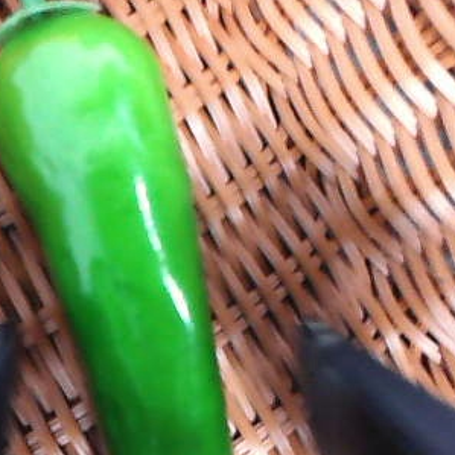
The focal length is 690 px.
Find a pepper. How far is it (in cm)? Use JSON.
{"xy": [92, 159], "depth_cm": 12.4}
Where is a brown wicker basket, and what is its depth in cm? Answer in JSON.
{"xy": [399, 64], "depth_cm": 13.4}
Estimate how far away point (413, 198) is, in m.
0.142
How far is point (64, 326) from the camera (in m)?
0.153
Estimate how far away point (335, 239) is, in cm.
15.7
